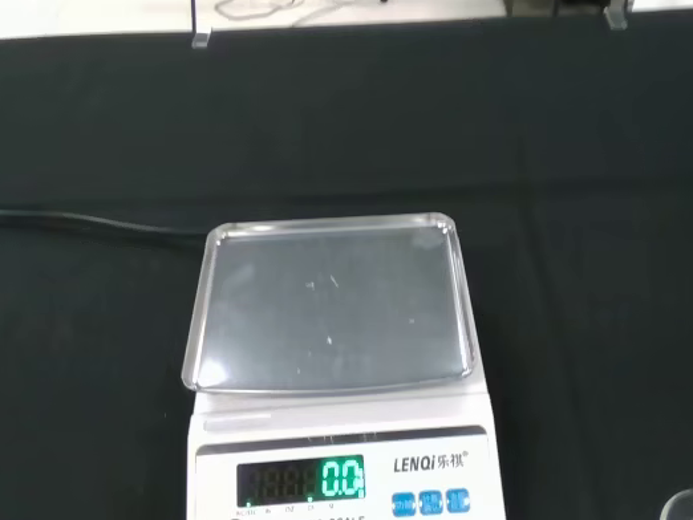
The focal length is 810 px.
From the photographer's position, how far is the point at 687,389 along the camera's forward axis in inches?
22.07

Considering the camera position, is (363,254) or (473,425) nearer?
(473,425)

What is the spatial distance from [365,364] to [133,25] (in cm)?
229.4

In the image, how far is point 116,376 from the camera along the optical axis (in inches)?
23.83

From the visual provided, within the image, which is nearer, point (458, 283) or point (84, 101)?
point (458, 283)

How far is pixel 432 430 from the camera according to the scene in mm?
493

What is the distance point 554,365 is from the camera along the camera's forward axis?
1.913 feet

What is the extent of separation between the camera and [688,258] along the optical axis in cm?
65.6

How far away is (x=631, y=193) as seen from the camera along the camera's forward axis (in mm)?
721

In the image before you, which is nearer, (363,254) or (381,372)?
(381,372)

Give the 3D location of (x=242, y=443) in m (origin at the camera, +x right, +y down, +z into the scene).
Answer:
(-0.063, 0.113, 0.497)

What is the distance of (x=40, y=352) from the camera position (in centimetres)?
62.6

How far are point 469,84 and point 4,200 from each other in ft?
1.569

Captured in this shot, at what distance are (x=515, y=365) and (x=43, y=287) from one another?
15.20 inches

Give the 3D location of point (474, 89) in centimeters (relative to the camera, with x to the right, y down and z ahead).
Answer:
(13.7, -18.2, 86.5)

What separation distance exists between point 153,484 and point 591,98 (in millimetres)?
580

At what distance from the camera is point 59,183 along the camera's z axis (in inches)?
30.79
